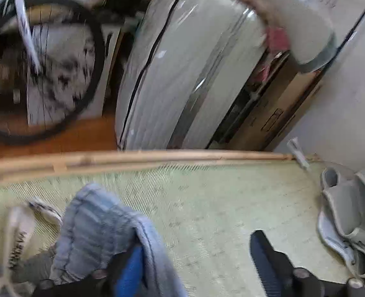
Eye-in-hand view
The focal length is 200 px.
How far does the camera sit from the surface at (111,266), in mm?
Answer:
75 mm
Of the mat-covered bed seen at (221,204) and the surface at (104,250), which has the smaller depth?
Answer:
the surface at (104,250)
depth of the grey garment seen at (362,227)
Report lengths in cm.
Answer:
35.9 cm
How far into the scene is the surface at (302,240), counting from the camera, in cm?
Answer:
32.8 cm
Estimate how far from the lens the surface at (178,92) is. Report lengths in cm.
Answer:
58.6 cm
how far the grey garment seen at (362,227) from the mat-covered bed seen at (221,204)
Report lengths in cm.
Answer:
46.8 cm
